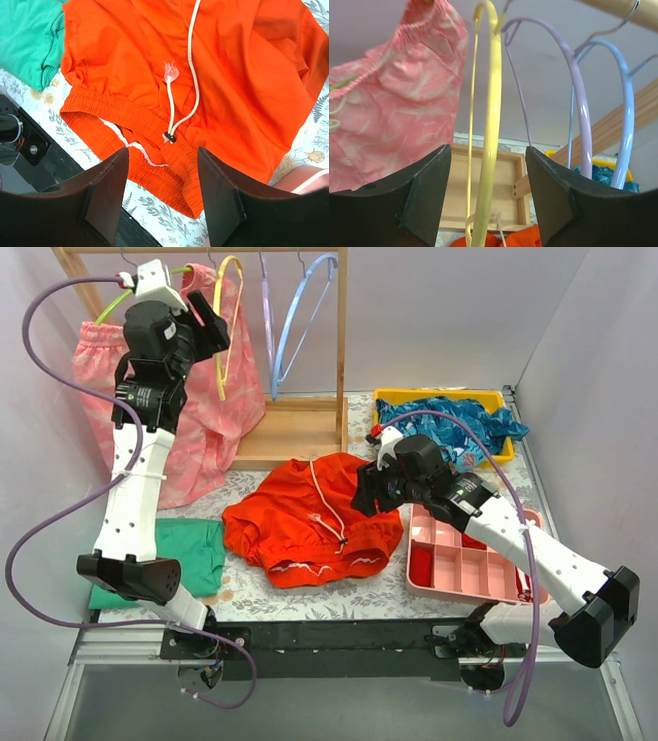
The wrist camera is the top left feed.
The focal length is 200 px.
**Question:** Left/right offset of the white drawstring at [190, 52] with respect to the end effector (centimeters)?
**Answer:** right 3.7 centimeters

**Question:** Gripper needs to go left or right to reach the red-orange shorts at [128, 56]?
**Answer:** left

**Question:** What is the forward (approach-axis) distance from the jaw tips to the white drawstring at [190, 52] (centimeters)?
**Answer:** around 18.8 centimeters

